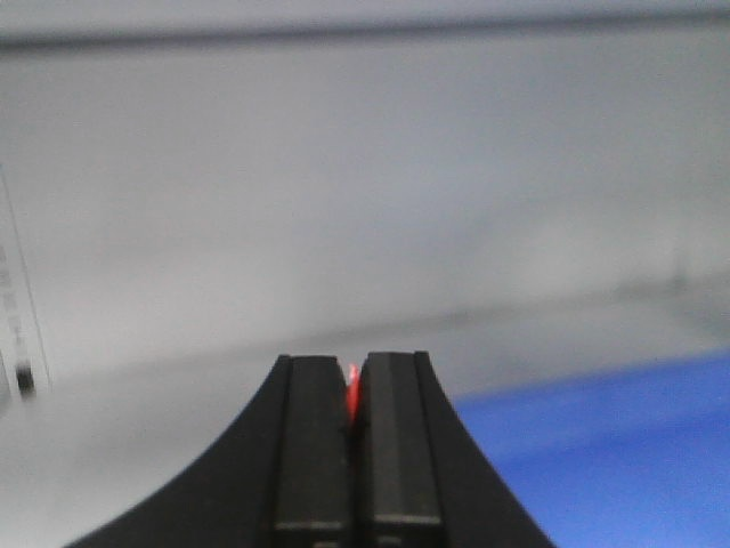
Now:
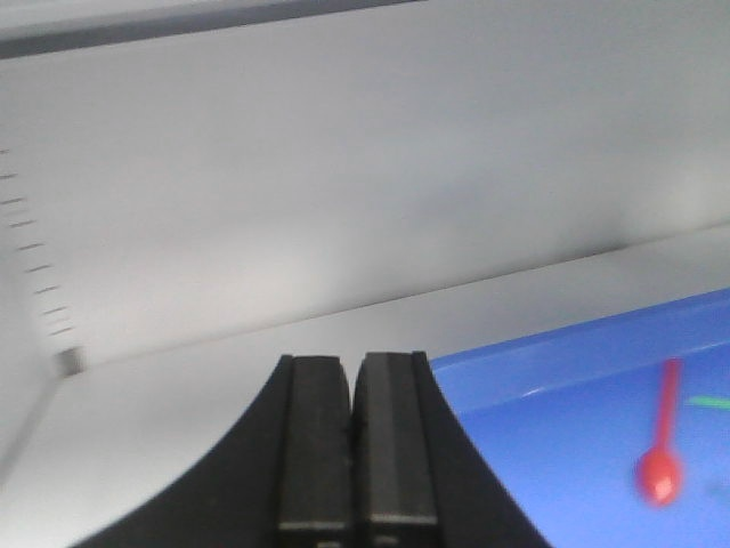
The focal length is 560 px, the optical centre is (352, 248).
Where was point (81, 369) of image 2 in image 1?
[44, 383]
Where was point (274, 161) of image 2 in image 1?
[263, 181]
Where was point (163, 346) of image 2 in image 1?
[132, 364]
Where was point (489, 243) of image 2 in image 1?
[475, 279]
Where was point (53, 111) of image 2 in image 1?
[35, 114]
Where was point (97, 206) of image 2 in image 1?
[74, 214]
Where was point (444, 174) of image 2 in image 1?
[434, 206]
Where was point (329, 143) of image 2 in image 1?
[320, 167]
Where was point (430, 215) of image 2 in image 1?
[417, 246]
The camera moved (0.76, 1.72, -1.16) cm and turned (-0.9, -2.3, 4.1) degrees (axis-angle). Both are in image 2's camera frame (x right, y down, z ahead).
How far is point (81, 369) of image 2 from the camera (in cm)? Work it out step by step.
Same point in image 1: (44, 383)
Lens distortion: small
Corrected for the turn = (44, 383) rotated by (0.9, 2.3, -4.1) degrees = (84, 391)
Disparity in y = 391 - 369 = 22 px
Pixels from centre = 391 - 248 = 143 px
Depth = (focal length × move down - pixels from centre × move ahead) / disparity = (560 × 1.72 - 143 × (-1.16)) / 22 = (963.2 - (-165.88)) / 22 = 1129.08 / 22 = 51.3 cm
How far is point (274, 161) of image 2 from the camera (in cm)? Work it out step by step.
Same point in image 1: (263, 181)
Lens distortion: small
Corrected for the turn = (263, 181) rotated by (0.9, 2.3, -4.1) degrees = (281, 178)
Disparity in y = 178 - 161 = 17 px
Pixels from centre = 178 - 248 = -70 px
Depth = (focal length × move down - pixels from centre × move ahead) / disparity = (560 × 1.72 - (-70) × (-1.16)) / 17 = (963.2 - 81.2) / 17 = 882 / 17 = 51.9 cm
